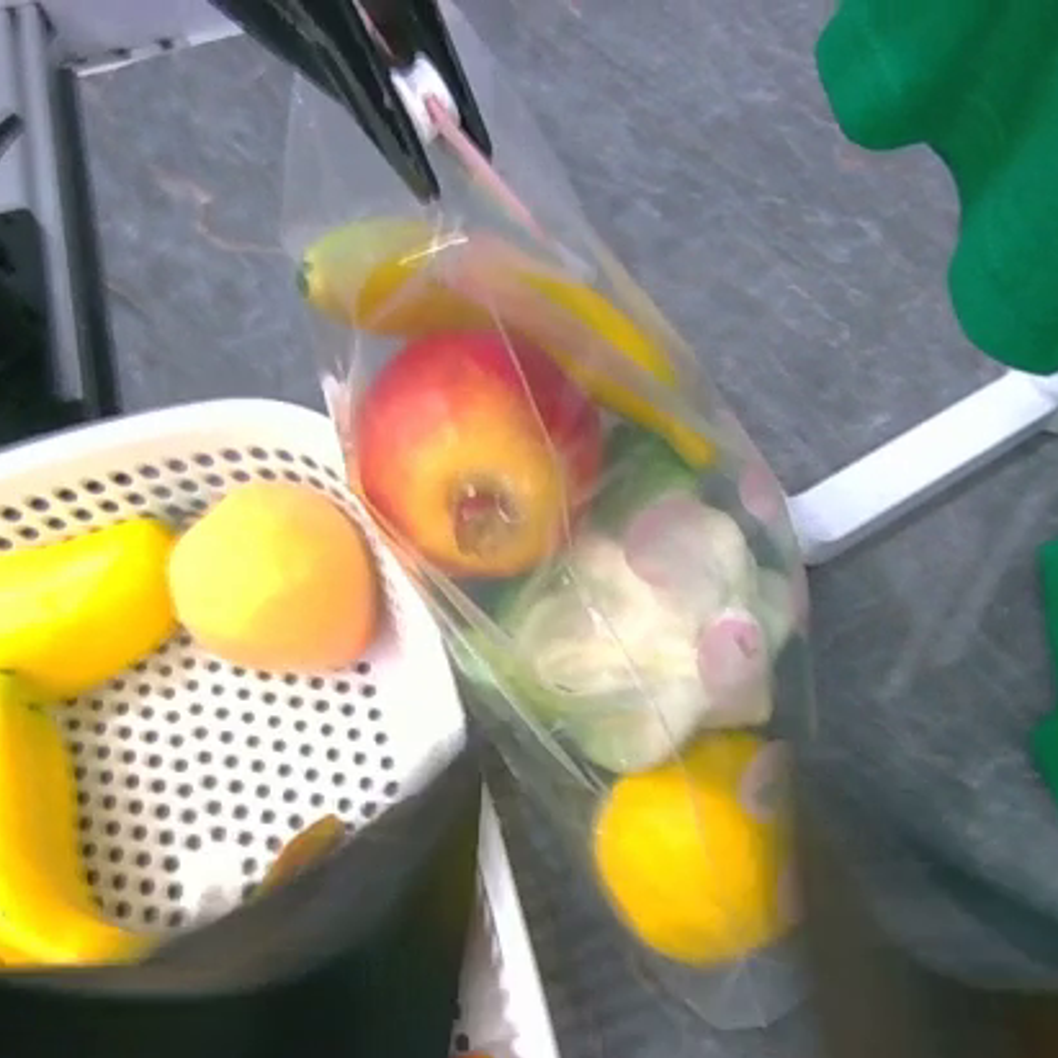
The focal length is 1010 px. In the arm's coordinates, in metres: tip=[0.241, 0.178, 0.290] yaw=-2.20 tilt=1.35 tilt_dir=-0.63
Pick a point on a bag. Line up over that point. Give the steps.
Bag: at (547, 462)
Where the gripper would land: (637, 1005)
Offset right in the picture ≈ -0.024 m
Offset up in the picture ≈ 0.113 m
Picture right, in the arm's axes = (cos(yaw), sin(yaw)) = (cos(-2.20), sin(-2.20)) = (-0.589, -0.808)
Picture up, in the arm's axes = (-sin(yaw), cos(yaw)) = (0.808, -0.589)
Move = offset right × picture right + offset up × picture up = -0.024 × (-0.589, -0.808) + 0.113 × (0.808, -0.589) = (0.105, -0.047) m
Goal = tip + move = (0.241, 0.178) + (0.105, -0.047) = (0.346, 0.131) m
Length of the move = √(0.105² + (-0.047)²) = 0.115 m
Lined up before moving (within 0.02 m)? 0.115 ≥ 0.02, so no
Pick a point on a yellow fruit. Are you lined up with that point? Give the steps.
Yellow fruit: at (63, 616)
Where the gripper would land: (637, 1005)
Offset right in the picture ≈ -0.236 m
Offset up in the picture ≈ 0.144 m
Picture right, in the arm's axes = (cos(yaw), sin(yaw)) = (cos(-2.20), sin(-2.20)) = (-0.589, -0.808)
Picture up, in the arm's axes = (-sin(yaw), cos(yaw)) = (0.808, -0.589)
Move = offset right × picture right + offset up × picture up = -0.236 × (-0.589, -0.808) + 0.144 × (0.808, -0.589) = (0.255, 0.106) m
Goal = tip + move = (0.241, 0.178) + (0.255, 0.106) = (0.496, 0.284) m
Length of the move = √(0.255² + 0.106²) = 0.276 m
Lined up (within 0.02 m)? 0.276 ≥ 0.02, so no
